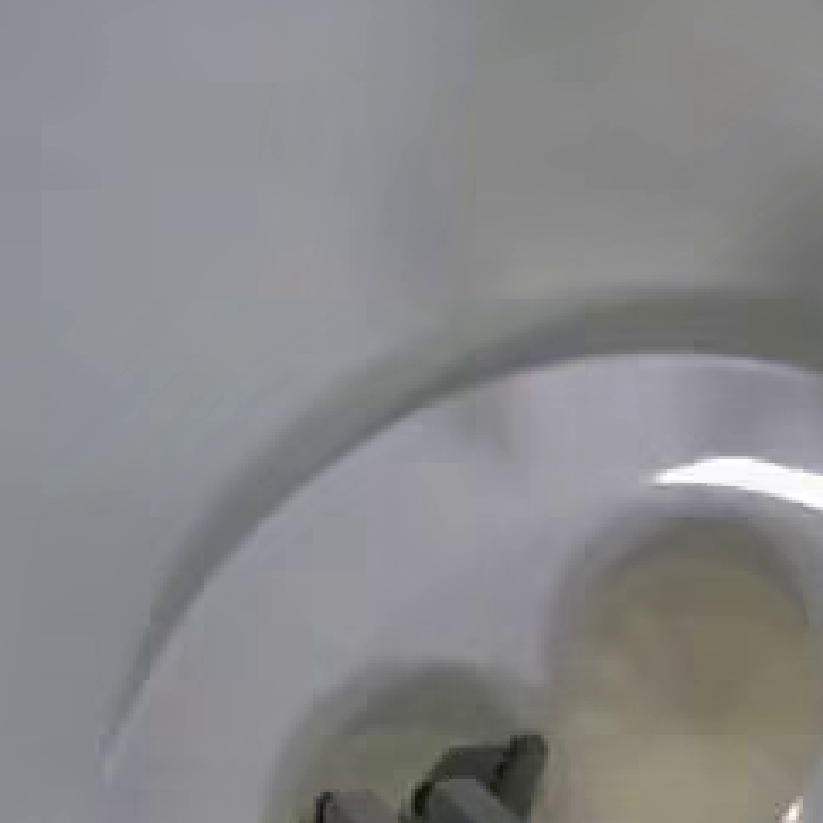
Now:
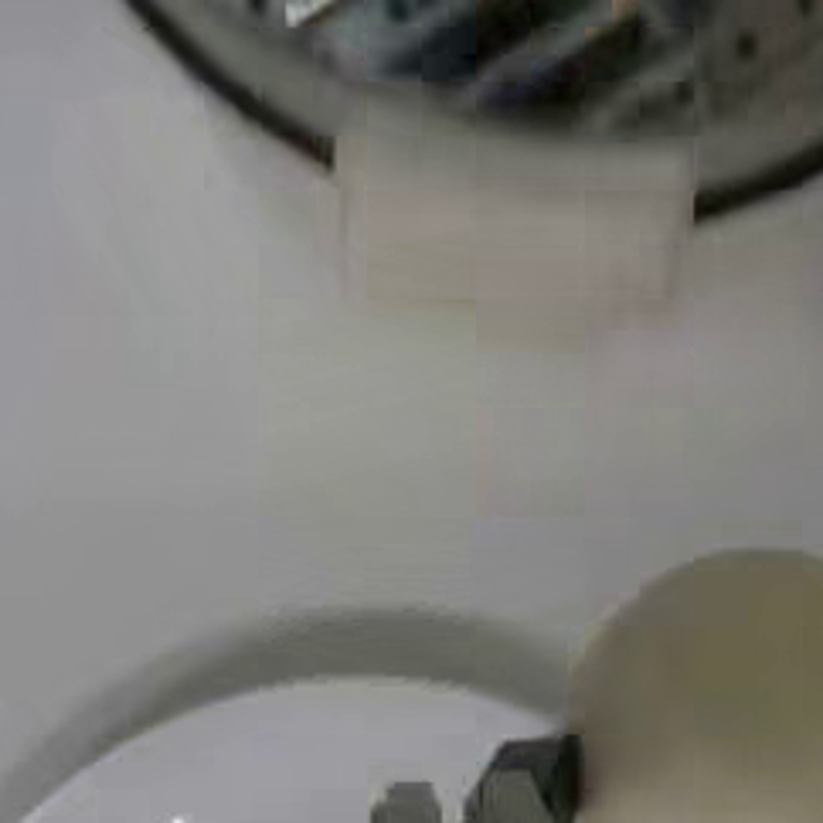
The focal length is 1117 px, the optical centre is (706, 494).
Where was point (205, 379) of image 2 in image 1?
out of view
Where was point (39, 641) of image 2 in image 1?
[325, 286]
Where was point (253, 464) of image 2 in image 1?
[609, 91]
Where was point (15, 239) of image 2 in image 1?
out of view
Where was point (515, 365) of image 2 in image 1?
out of view
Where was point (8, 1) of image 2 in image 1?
out of view
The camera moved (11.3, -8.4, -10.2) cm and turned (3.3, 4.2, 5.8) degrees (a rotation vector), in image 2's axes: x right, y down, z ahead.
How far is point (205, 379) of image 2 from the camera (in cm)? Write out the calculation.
Same point in image 1: out of view, so can't triangulate
Estimated depth ≈ 43.4 cm
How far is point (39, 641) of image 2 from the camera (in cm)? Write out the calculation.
Same point in image 1: (325, 286)
Lens distortion: small
Without the rotation = (325, 286) rotated by (-3.3, -4.2, -5.8) degrees = (218, 391)
Shift in y = 391 - 641 = -250 px
Pixels from centre = 391 - 494 = -103 px
Depth = (focal length × move down - pixels from centre × move ahead) / shift = (1117 × (-8.4) - (-103) × (-10.2)) / (-250) = (-9382.8 - 1050.6) / (-250) = -10433.4 / (-250) = 41.7 cm
